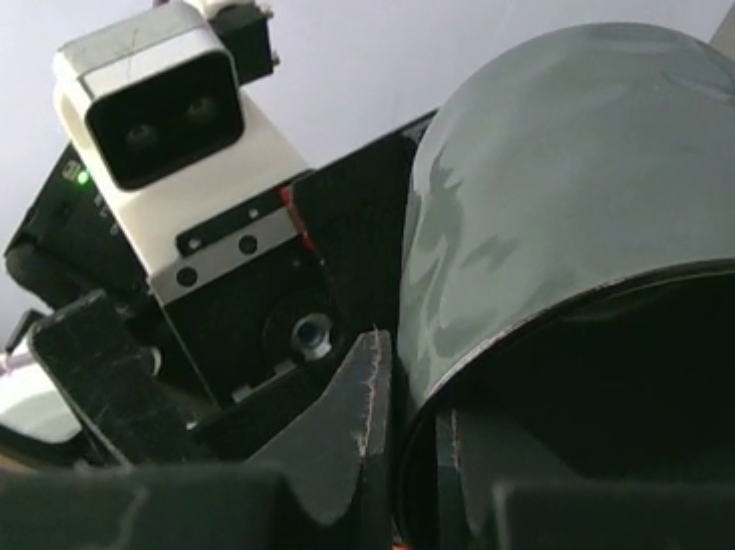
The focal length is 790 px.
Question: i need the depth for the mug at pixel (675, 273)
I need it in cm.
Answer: Approx. 9.2 centimetres.

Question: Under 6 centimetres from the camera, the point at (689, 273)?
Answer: No.

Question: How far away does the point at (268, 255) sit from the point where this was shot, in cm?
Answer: Approx. 24.6 centimetres.

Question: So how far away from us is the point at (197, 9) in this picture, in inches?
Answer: Approx. 8.7 inches.

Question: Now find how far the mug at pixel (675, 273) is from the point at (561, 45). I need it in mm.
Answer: Approx. 67 millimetres.

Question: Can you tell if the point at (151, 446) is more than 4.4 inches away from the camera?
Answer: Yes.

